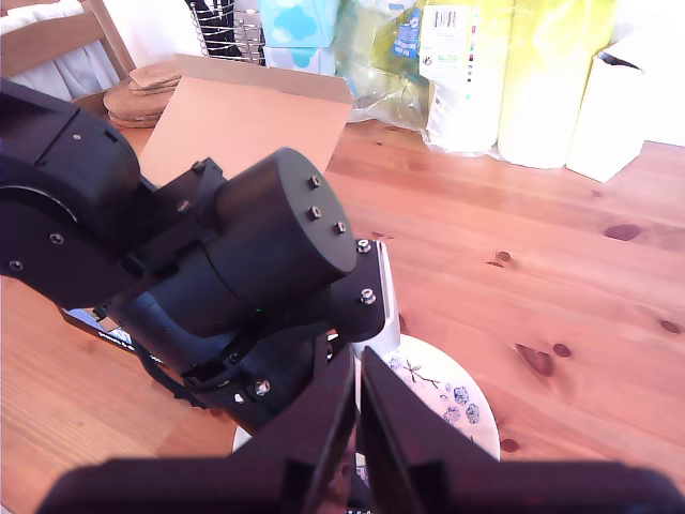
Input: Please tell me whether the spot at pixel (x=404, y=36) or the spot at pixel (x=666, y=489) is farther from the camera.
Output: spot at pixel (x=404, y=36)
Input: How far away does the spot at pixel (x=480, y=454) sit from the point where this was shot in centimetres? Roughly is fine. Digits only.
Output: 8
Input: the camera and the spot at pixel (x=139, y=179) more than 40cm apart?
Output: no
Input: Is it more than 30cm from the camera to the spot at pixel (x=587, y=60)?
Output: yes
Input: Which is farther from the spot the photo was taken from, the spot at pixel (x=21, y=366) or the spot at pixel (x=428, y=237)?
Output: spot at pixel (x=428, y=237)
